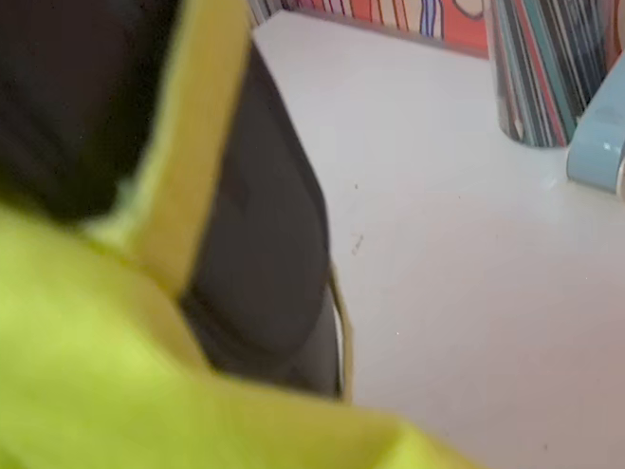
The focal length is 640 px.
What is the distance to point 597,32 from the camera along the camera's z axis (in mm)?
391

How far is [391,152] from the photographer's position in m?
0.50

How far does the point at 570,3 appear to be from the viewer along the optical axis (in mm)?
375

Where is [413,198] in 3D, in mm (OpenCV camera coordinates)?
(75, -23, 453)

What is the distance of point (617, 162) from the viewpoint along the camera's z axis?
0.36m

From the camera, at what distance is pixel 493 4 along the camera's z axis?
402 mm

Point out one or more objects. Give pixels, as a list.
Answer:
- belt [205,80]

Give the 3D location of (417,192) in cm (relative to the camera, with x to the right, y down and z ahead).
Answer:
(7.9, -2.8, 45.6)

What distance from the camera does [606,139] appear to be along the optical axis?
1.193ft

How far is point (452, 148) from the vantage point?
477 millimetres

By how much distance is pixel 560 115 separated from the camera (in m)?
0.42

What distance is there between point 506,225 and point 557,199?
3.9 centimetres
